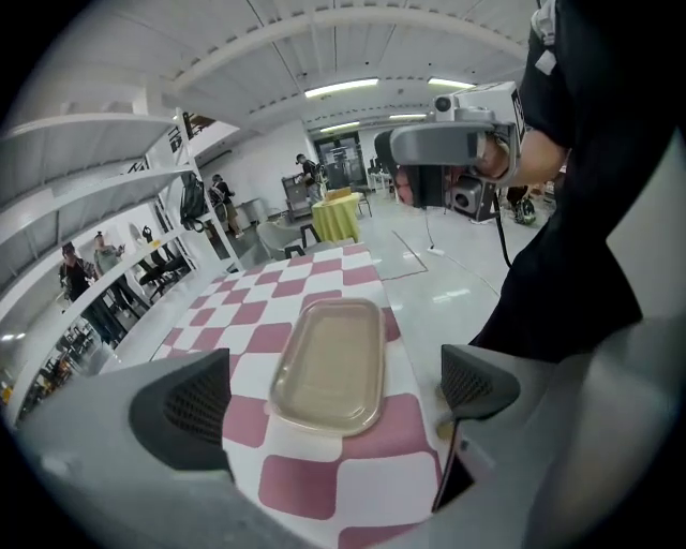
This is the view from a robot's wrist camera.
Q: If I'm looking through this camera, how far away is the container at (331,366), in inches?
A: 7 inches
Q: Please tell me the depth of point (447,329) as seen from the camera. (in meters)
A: 0.93 meters
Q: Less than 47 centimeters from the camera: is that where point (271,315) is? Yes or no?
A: yes
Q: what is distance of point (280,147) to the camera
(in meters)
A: 3.82 meters
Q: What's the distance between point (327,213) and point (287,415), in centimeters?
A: 173 centimeters
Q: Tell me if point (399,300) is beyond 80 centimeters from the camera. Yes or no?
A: yes
